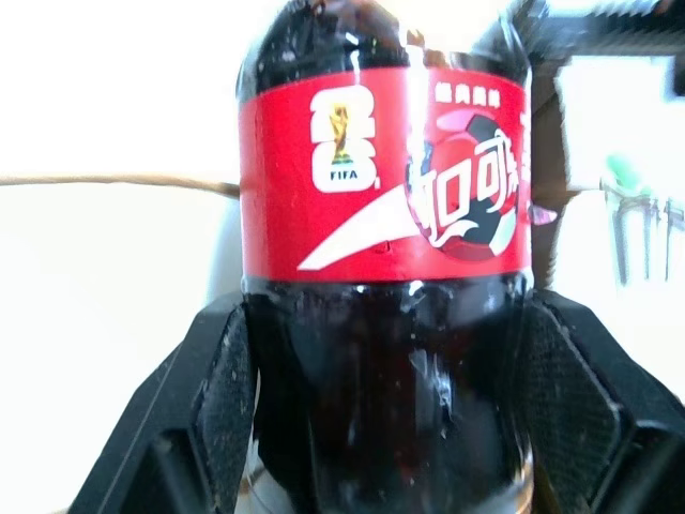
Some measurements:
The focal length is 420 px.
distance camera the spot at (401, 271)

3 inches

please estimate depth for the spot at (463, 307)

3 inches

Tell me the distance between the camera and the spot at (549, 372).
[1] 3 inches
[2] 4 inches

[1] 3 inches

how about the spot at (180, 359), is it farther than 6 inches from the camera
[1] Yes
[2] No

[2] No

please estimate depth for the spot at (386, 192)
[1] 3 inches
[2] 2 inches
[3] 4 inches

[1] 3 inches

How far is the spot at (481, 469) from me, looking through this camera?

3 inches

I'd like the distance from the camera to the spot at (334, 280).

3 inches

